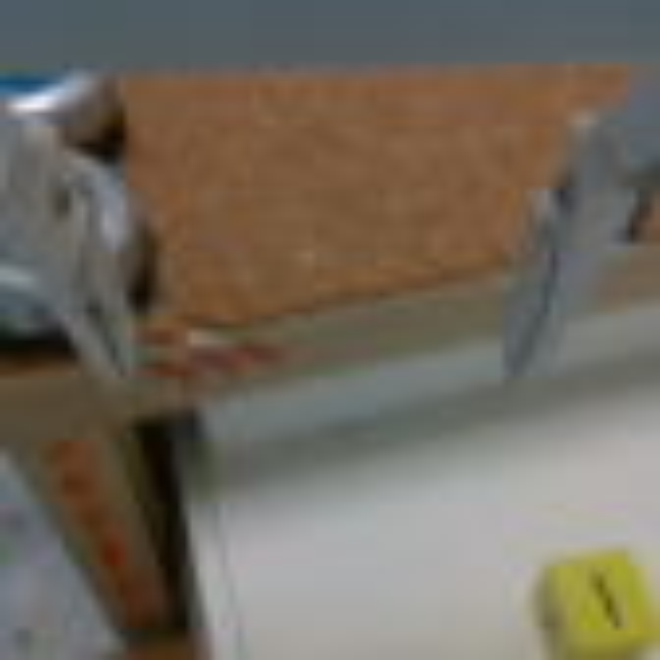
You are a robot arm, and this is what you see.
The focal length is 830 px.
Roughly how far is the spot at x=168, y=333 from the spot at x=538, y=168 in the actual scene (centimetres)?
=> 16.5
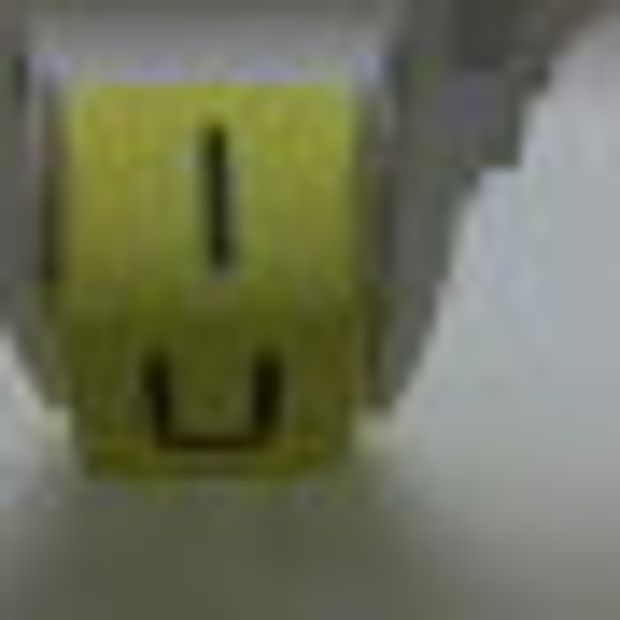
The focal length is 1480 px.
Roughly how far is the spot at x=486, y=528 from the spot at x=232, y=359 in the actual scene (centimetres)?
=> 4.3
